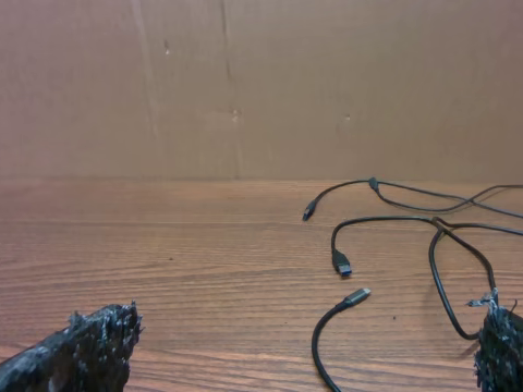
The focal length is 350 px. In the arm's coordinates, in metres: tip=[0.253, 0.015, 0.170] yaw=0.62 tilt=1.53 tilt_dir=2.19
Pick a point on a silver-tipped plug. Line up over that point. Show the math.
Silver-tipped plug: at (355, 294)
Spot straight below the gripper: below the image
Gap right in the image: about 0.040 m
Gap up in the image: about 0.207 m
Image right, in the arm's axes = (cos(yaw), sin(yaw)) = (cos(0.62), sin(0.62)) = (0.814, 0.581)
Image up, in the arm's axes = (-sin(yaw), cos(yaw)) = (-0.581, 0.814)
Move = gap right * image right + gap up * image up = 0.040 * (0.814, 0.581) + 0.207 * (-0.581, 0.814) = (-0.088, 0.192) m
New position = tip + move = (0.253, 0.015) + (-0.088, 0.192) = (0.165, 0.207) m
Length of the move = sqrt((-0.088)^2 + 0.192^2) = 0.211 m
Lined up to begin with (within 0.02 m)? 0.211 >= 0.02, so no
